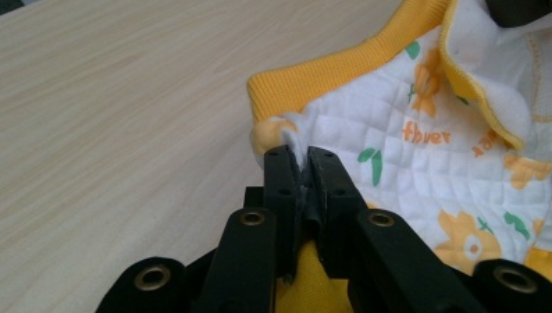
* **depth excess of the point at column 143, row 203 over the point at column 152, row 269:** 5 inches
* **the point at column 480, row 67 depth from viewpoint:** 5 inches
* **sensor-to-point at column 257, row 20 distance:** 11 inches
* **closest between the point at column 6, row 245 and the point at column 0, row 95:** the point at column 6, row 245
* **camera depth of the point at column 262, row 89:** 4 inches
* **the point at column 480, row 67 to the point at column 152, row 269 straight line:** 5 inches
* **d(the point at column 6, row 245, the point at column 0, row 95):** 5 inches
